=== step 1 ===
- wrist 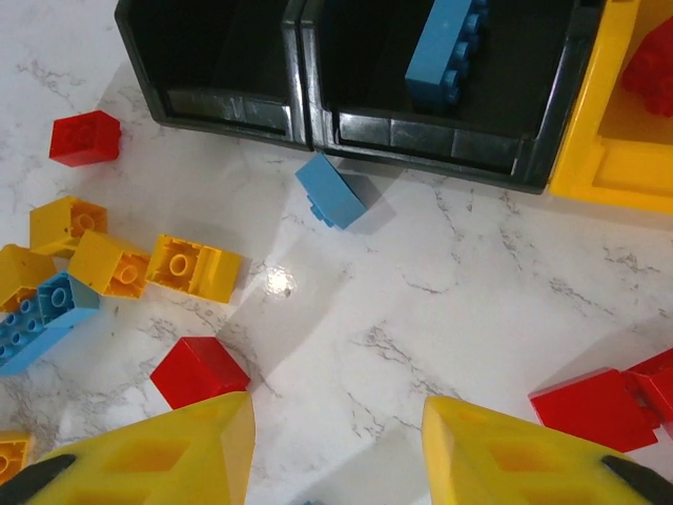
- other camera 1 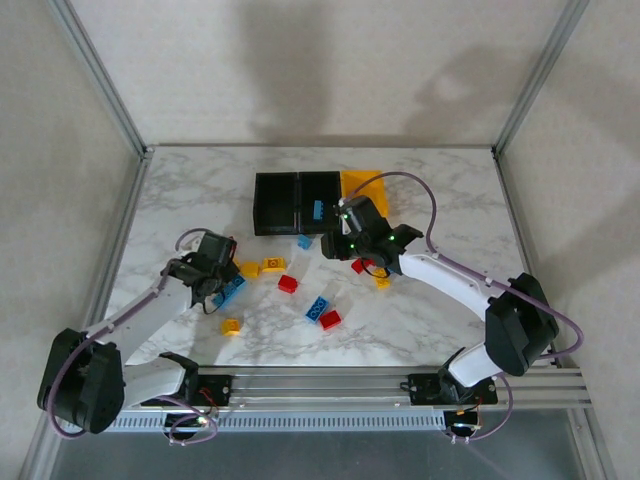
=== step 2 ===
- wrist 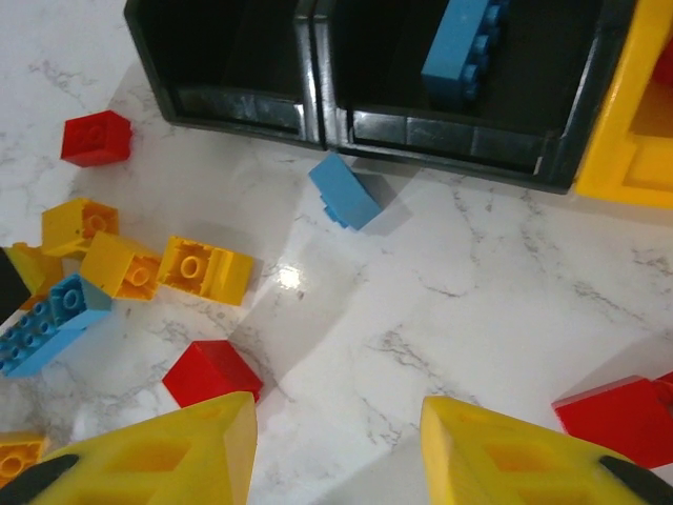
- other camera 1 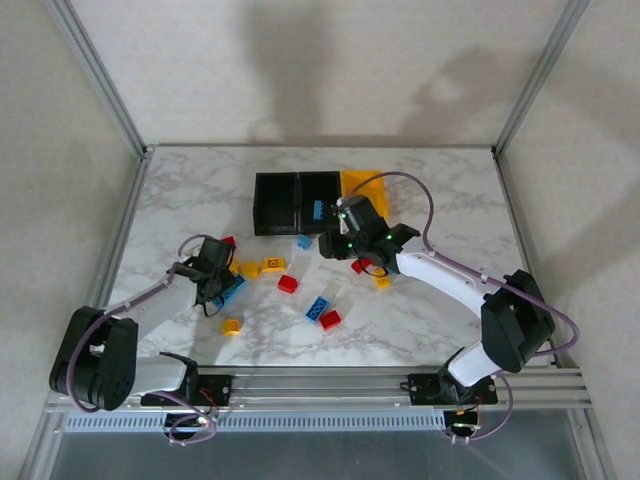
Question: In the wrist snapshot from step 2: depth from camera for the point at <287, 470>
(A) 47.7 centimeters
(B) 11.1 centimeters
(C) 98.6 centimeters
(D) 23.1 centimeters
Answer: D

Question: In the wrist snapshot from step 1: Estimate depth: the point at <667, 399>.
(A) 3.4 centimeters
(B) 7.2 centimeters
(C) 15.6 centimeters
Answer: C

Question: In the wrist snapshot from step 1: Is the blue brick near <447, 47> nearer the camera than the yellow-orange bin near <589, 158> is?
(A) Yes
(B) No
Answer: B

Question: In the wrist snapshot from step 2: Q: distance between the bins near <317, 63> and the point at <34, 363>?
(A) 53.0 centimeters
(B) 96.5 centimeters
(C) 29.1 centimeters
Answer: C

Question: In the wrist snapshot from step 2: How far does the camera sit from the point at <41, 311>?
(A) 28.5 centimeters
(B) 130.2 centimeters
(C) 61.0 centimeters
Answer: A

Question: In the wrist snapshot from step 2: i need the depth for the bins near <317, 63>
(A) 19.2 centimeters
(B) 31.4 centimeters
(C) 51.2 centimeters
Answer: A

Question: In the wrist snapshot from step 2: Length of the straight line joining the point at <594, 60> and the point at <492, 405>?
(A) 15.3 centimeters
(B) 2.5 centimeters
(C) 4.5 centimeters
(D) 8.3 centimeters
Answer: A

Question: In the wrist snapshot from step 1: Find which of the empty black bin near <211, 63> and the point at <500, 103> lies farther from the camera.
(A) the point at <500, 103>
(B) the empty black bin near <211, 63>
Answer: B

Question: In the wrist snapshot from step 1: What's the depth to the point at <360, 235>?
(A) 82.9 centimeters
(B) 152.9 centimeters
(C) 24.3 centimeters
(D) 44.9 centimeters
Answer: C

